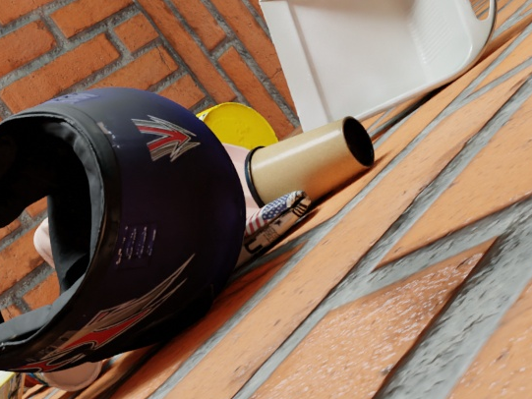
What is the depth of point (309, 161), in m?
0.961
